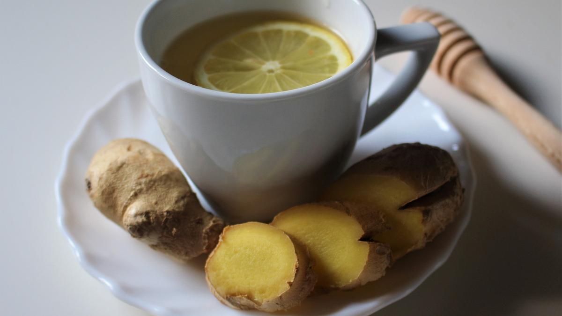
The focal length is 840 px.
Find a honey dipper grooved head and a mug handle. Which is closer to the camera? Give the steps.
Honey dipper grooved head: at (447, 42), depth: about 35.7 cm
Mug handle: at (410, 72), depth: about 30.2 cm
Comparison: 30.2 < 35.7
Closer: mug handle
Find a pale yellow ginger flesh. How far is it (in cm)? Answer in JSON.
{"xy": [337, 243], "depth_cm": 26.1}
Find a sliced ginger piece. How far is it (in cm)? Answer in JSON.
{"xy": [405, 192], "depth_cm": 26.9}
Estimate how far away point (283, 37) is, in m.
0.300
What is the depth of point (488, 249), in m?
0.294
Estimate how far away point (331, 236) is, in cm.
26.3
